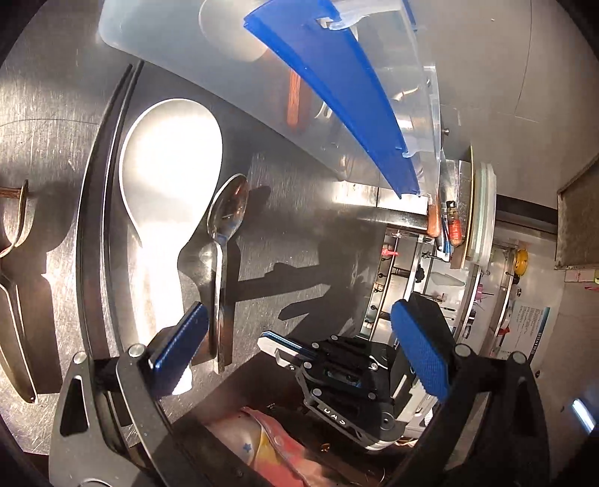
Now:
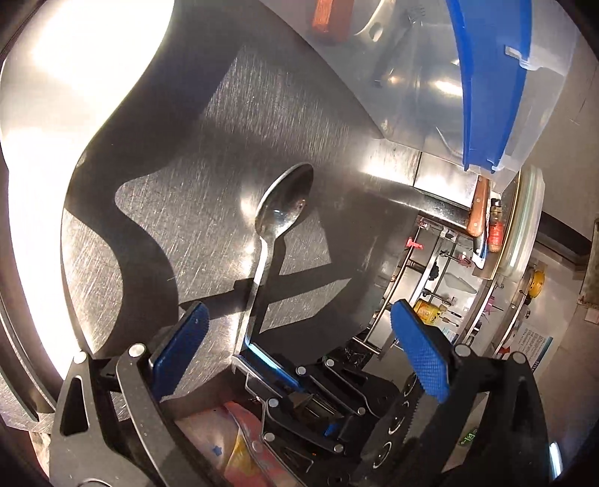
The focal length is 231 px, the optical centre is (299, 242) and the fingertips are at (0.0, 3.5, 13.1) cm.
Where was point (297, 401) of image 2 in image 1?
[321, 369]
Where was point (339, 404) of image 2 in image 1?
[353, 366]
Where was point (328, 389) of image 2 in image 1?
[341, 356]
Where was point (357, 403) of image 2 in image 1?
[368, 361]
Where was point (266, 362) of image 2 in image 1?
[286, 343]
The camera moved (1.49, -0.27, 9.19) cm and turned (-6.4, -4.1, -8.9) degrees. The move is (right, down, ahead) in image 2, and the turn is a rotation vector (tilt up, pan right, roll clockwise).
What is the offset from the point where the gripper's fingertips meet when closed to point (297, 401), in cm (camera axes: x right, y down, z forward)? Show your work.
Match in image 1: (321, 369)
Lens distortion: too large to triangulate
Estimated depth ≈ 14.8 cm
Right of the camera ≈ -0.2 cm
Down from the camera ≈ 12.2 cm
Offset = (right, down, depth) − fingertips = (-0.2, 12.2, 14.8) − (0.0, 3.5, 13.1) = (-0.2, 8.7, 1.7) cm
Is that point where the fingertips would close? no
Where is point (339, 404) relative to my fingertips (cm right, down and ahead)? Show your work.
Match in image 1: (353, 366)
Lens distortion: too large to triangulate
Estimated depth ≈ 15.0 cm
Right of the camera ≈ 3.2 cm
Down from the camera ≈ 12.9 cm
Offset = (right, down, depth) − fingertips = (3.2, 12.9, 15.0) − (0.0, 3.5, 13.1) = (3.2, 9.4, 1.9) cm
Is that point where the fingertips would close? no
